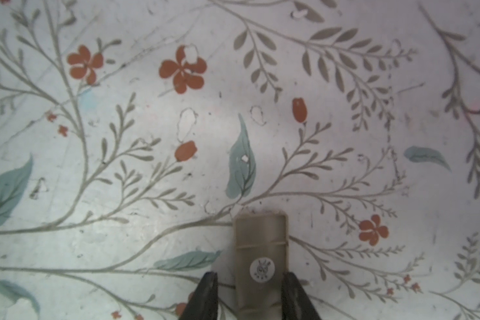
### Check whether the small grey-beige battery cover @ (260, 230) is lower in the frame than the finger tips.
no

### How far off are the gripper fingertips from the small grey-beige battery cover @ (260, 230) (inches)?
0.9 in

